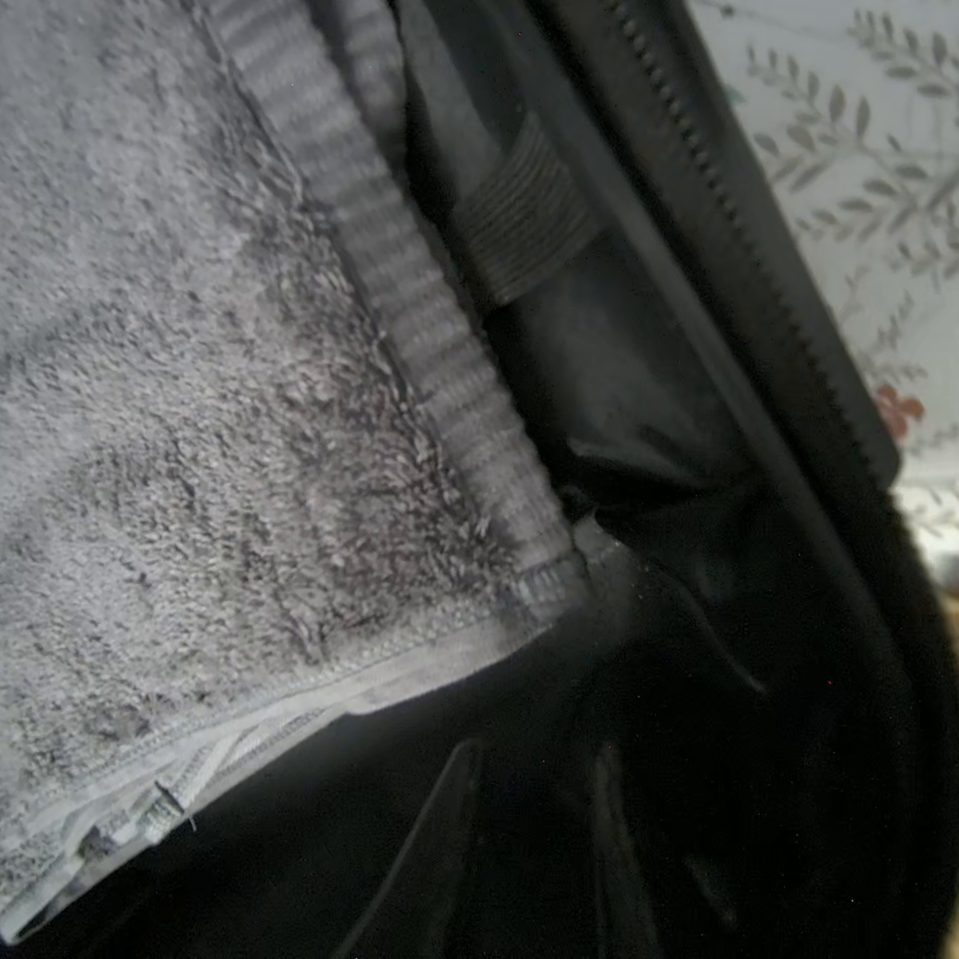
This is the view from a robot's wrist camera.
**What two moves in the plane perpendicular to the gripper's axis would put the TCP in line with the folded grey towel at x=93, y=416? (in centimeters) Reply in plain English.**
The alignment correction needed for the folded grey towel at x=93, y=416 in the end effector's frame is 10.2 cm left and 4.2 cm up.

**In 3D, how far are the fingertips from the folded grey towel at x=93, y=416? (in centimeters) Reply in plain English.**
The distance from the fingertips to the folded grey towel at x=93, y=416 is 12.3 cm.

